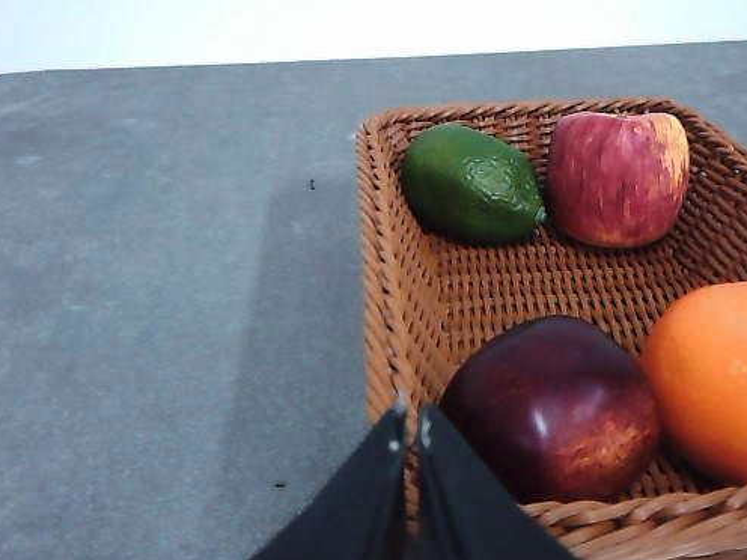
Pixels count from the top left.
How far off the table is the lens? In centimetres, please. 21.0
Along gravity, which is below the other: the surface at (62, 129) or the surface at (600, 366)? surface at (62, 129)
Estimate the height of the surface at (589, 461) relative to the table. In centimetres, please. 5.7
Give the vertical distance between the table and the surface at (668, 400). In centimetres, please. 4.9
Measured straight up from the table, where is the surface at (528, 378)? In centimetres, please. 7.0
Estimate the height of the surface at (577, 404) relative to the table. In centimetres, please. 6.7
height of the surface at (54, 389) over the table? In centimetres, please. 0.0
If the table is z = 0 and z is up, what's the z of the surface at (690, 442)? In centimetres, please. 4.0
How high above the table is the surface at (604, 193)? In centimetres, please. 5.4
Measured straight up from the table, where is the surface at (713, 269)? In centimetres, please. 2.2
